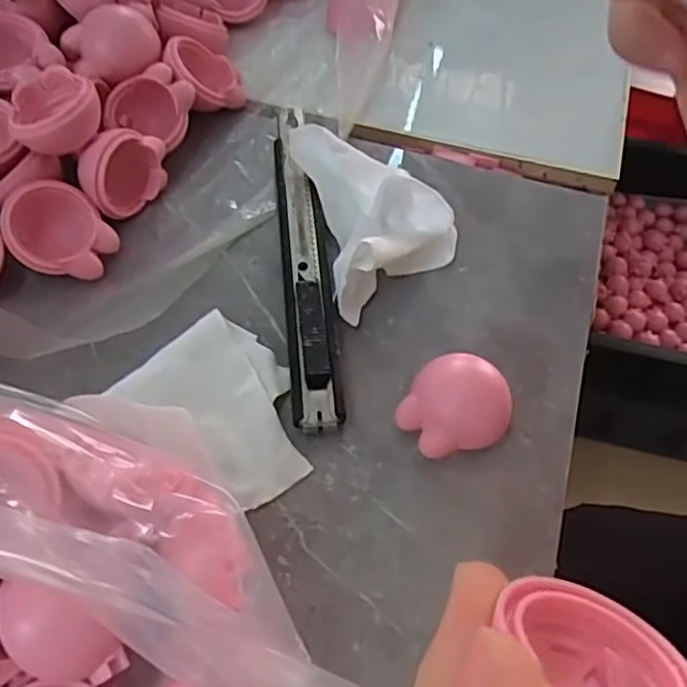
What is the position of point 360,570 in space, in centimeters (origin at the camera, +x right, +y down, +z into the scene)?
(0.4, 6.0, 18.0)

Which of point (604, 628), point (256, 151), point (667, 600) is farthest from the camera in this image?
point (667, 600)

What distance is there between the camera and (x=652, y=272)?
1.030m

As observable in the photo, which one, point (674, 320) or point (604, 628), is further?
point (674, 320)

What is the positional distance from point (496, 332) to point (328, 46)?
152 millimetres

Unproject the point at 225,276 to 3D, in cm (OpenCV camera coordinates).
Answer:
(-4.0, -2.3, 23.1)

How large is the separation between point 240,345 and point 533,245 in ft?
0.362

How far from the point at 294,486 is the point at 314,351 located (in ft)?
0.130

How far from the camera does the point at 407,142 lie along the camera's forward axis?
269 mm

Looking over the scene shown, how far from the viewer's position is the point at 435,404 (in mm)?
195

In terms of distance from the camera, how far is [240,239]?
237 millimetres

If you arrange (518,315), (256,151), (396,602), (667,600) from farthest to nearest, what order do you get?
(667,600)
(256,151)
(518,315)
(396,602)

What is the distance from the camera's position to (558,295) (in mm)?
231

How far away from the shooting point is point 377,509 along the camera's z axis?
7.45 inches

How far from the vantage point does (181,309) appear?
22.2cm

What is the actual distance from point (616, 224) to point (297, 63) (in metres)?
0.921

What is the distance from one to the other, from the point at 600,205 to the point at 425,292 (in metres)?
0.082

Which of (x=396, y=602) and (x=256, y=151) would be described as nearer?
(x=396, y=602)

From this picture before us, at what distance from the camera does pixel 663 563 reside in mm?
354

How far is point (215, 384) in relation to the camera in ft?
0.662

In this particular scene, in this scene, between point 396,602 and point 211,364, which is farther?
point 211,364

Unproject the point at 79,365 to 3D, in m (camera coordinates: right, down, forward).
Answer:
(-0.081, 0.007, 0.210)

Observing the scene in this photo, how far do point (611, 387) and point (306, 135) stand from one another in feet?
2.598
